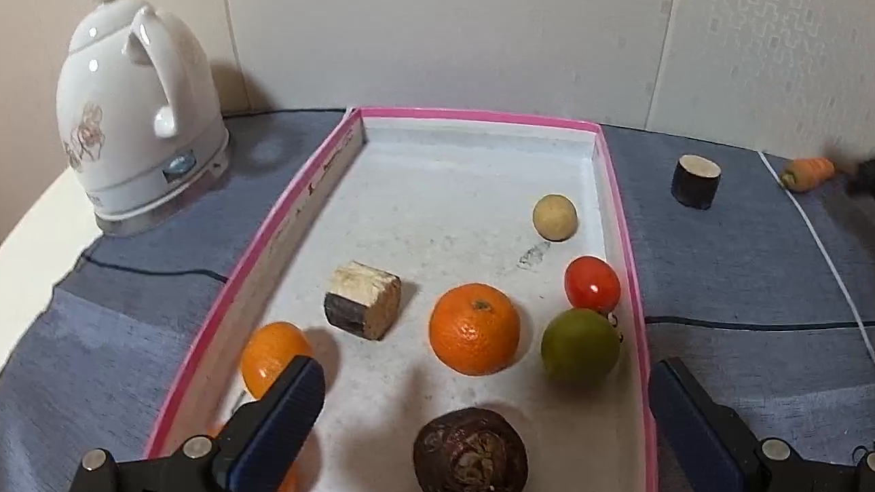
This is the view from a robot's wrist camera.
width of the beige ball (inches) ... 1.0
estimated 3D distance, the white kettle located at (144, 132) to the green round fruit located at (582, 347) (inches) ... 12.0
